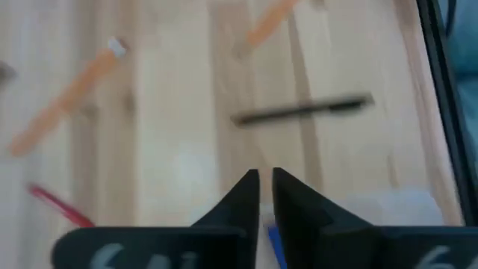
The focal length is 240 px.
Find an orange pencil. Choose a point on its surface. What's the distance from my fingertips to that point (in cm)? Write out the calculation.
Where the fingertips would meet: pixel (263, 179), depth ≈ 11.0 cm
Orange pencil: pixel (67, 101), depth ≈ 27.4 cm
Forward = object depth - fingertip depth = 27.4 - 11.0 = 16.4 cm
Right of the fingertips ≈ -20.9 cm
Down from the fingertips ≈ -5.9 cm
Straight-line distance = √(forward² + right² + down²) = √(16.4² + (-20.9)² + (-5.9)²) = 27.2 cm
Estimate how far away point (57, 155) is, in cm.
26.3
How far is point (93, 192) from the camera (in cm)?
25.2
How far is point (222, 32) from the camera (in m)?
0.269
